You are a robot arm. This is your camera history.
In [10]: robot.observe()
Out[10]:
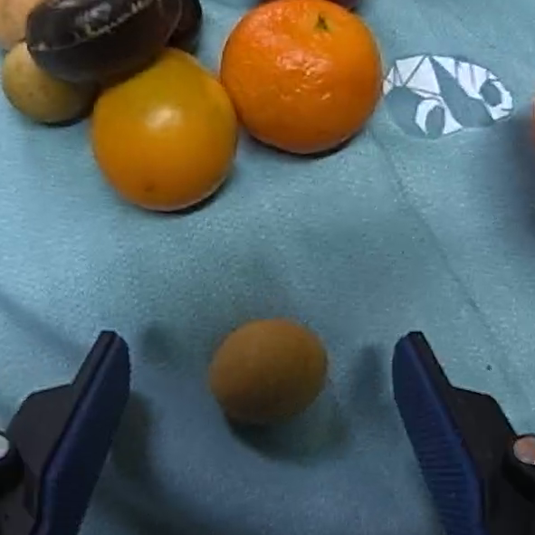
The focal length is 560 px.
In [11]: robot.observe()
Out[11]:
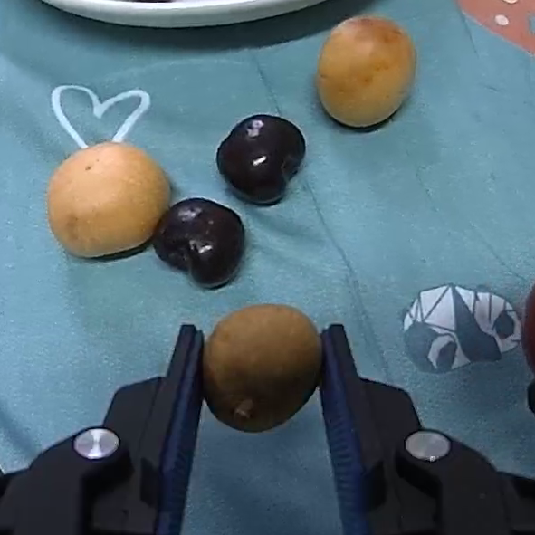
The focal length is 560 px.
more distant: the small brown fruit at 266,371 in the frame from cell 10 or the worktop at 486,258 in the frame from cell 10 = The worktop
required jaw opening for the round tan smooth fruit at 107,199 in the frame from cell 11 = 2 inches
